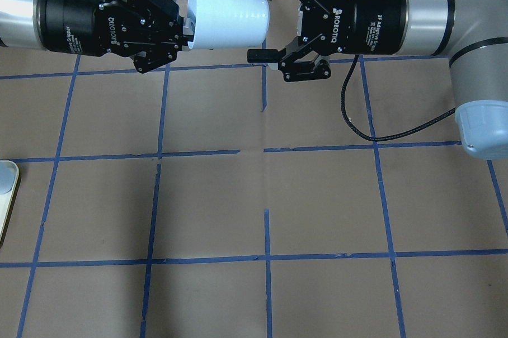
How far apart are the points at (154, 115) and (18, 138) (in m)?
0.33
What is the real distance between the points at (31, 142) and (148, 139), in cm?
28.1
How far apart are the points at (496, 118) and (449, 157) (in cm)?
51.3
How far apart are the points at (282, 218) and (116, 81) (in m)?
0.55
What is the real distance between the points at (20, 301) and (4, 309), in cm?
3.3
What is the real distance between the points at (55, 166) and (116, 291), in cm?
33.1
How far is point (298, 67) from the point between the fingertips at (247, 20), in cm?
9.3
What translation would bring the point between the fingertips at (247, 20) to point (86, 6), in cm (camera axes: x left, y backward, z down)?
16.8, 4.2, 0.0
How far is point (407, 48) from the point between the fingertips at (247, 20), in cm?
18.4
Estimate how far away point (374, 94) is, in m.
0.93
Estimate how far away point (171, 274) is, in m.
0.78
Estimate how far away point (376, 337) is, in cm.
71.5
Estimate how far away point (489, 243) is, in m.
0.78
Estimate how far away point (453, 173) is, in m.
0.84
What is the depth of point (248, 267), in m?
0.78
